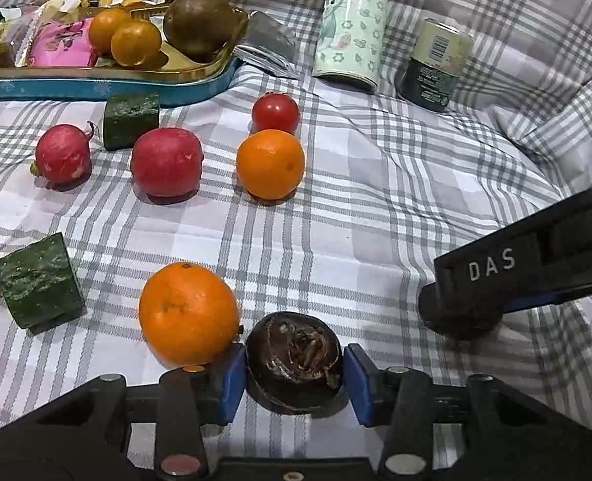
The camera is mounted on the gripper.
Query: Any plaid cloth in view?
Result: yes
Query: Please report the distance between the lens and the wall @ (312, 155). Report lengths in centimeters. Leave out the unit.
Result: not in view
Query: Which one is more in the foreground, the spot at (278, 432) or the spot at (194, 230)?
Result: spot at (278, 432)
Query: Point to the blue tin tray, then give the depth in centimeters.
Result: (85, 85), 24.5cm
